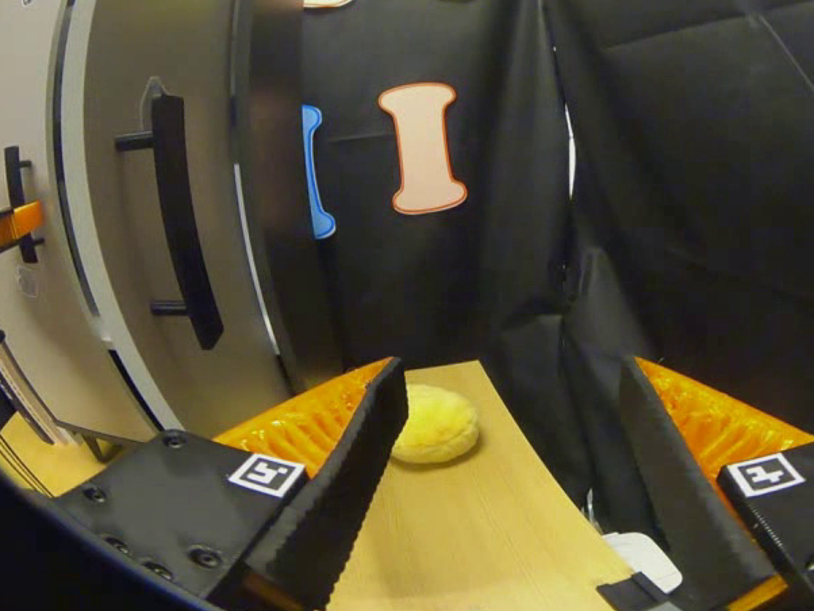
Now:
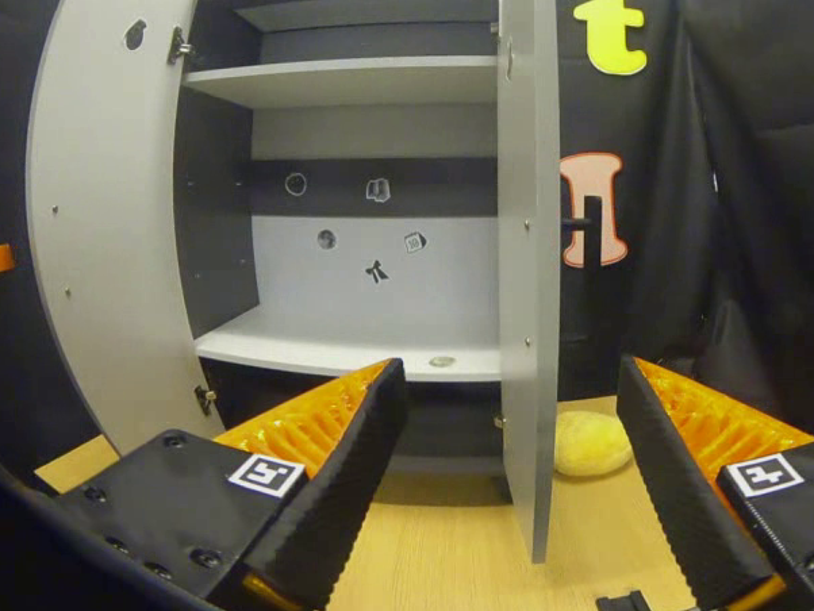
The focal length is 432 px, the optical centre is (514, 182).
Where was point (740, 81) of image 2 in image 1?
out of view
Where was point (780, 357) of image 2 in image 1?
[651, 311]
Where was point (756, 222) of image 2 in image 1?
[609, 155]
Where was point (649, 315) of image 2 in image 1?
[500, 266]
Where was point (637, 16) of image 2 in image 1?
out of view
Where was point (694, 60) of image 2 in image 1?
out of view
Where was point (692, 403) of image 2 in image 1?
on the gripper
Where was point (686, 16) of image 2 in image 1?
out of view
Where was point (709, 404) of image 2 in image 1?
on the gripper
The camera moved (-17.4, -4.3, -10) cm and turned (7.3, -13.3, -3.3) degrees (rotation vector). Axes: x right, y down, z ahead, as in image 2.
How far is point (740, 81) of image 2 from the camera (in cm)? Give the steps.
Match in image 1: out of view, so can't triangulate
Depth ≈ 87.0 cm
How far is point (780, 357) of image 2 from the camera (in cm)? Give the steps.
Match in image 1: (651, 311)
Lens distortion: too large to triangulate
Depth ≈ 75.1 cm
